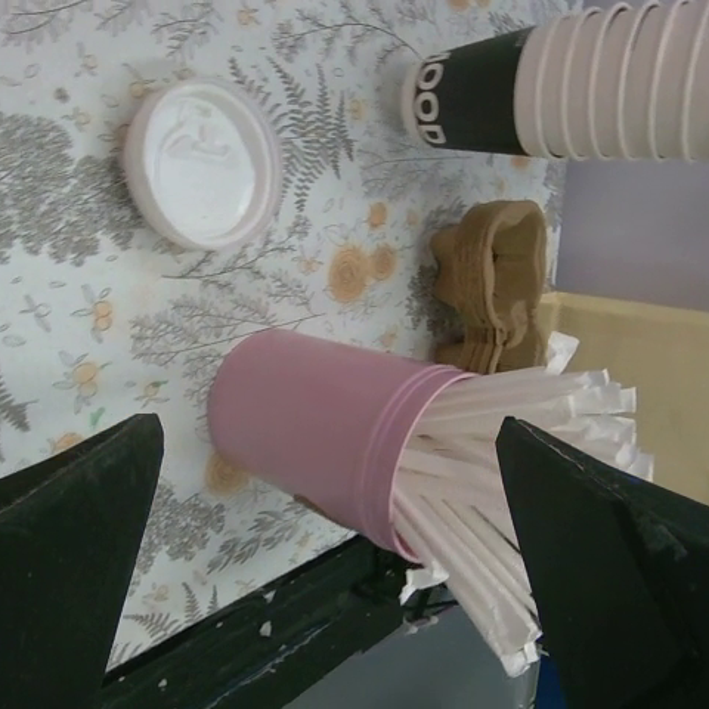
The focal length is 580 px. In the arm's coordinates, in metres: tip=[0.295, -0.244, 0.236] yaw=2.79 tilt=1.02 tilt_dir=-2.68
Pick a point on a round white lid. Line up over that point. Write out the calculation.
Round white lid: pixel (201, 148)
Where the gripper would land: (18, 334)
Offset right in the image ≈ 0.095 m
Offset up in the image ≈ 0.098 m
Image right, in the arm's axes = (cos(yaw), sin(yaw)) = (cos(2.79), sin(2.79)) = (-0.939, 0.344)
Image up, in the arm's axes = (-sin(yaw), cos(yaw)) = (-0.344, -0.939)
Move = offset right · image right + offset up · image up = 0.095 · (-0.939, 0.344) + 0.098 · (-0.344, -0.939) = (-0.123, -0.059) m
New position = tip + move = (0.295, -0.244) + (-0.123, -0.059) = (0.172, -0.303) m
Length of the move = √((-0.123)² + (-0.059)²) = 0.136 m
Lined up before moving (within 0.02 m)? 0.136 ≥ 0.02, so no
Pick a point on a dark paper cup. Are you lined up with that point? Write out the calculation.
Dark paper cup: pixel (460, 92)
Where the gripper would land: (18, 334)
Offset right in the image ≈ 0.257 m
Offset up in the image ≈ 0.144 m
Image right, in the arm's axes = (cos(yaw), sin(yaw)) = (cos(2.79), sin(2.79)) = (-0.939, 0.344)
Image up, in the arm's axes = (-sin(yaw), cos(yaw)) = (-0.344, -0.939)
Move = offset right · image right + offset up · image up = 0.257 · (-0.939, 0.344) + 0.144 · (-0.344, -0.939) = (-0.291, -0.047) m
New position = tip + move = (0.295, -0.244) + (-0.291, -0.047) = (0.004, -0.291) m
Length of the move = √((-0.291)² + (-0.047)²) = 0.295 m
Lined up (within 0.02 m)? 0.295 ≥ 0.02, so no
